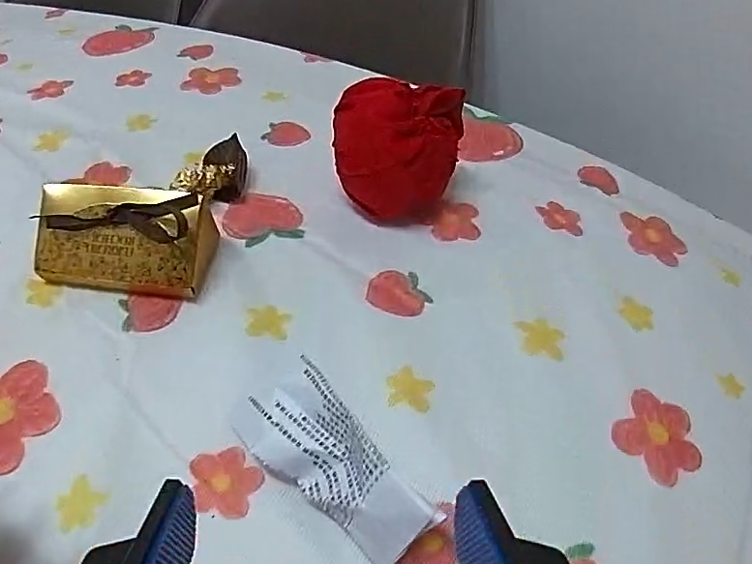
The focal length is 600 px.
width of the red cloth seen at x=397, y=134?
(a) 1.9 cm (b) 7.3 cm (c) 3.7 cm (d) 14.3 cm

(b) 7.3 cm

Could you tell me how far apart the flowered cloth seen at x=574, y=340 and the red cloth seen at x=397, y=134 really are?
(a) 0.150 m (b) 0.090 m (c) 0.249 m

(a) 0.150 m

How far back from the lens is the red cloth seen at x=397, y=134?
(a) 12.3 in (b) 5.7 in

(a) 12.3 in

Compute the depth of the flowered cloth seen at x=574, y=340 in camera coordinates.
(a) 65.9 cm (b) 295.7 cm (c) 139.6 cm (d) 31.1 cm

(d) 31.1 cm

